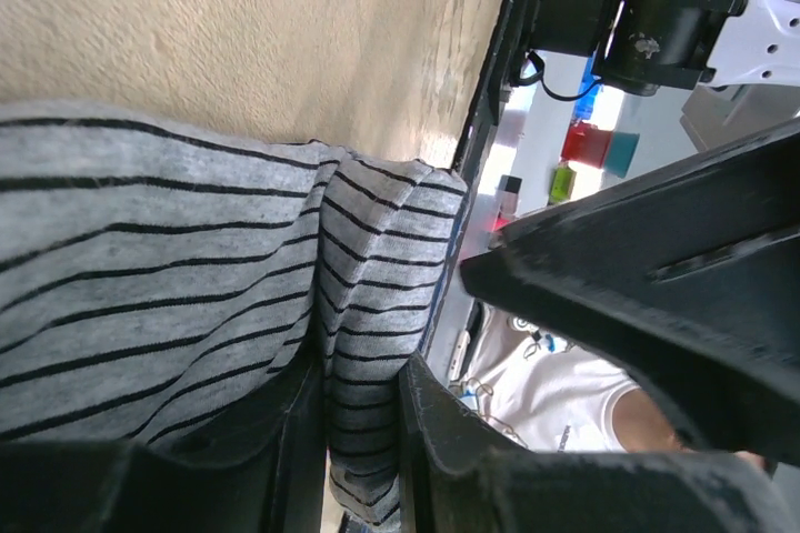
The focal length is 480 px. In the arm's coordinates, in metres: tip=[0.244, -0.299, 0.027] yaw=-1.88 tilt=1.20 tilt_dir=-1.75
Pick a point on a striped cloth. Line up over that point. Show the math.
Striped cloth: at (141, 247)
Going straight down, the gripper lands at: (343, 341)
Error right in the image ≈ -0.049 m
Error up in the image ≈ 0.072 m
Image right, in the arm's axes = (cos(yaw), sin(yaw)) = (cos(-1.88), sin(-1.88)) = (-0.304, -0.953)
Image up, in the arm's axes = (-sin(yaw), cos(yaw)) = (0.953, -0.304)
Move = error right * image right + error up * image up = -0.049 * (-0.304, -0.953) + 0.072 * (0.953, -0.304) = (0.084, 0.025) m
New position = tip + move = (0.244, -0.299) + (0.084, 0.025) = (0.328, -0.274) m
Length of the move = sqrt(0.084^2 + 0.025^2) = 0.088 m
Lined up to begin with (within 0.02 m)? 0.088 >= 0.02, so no
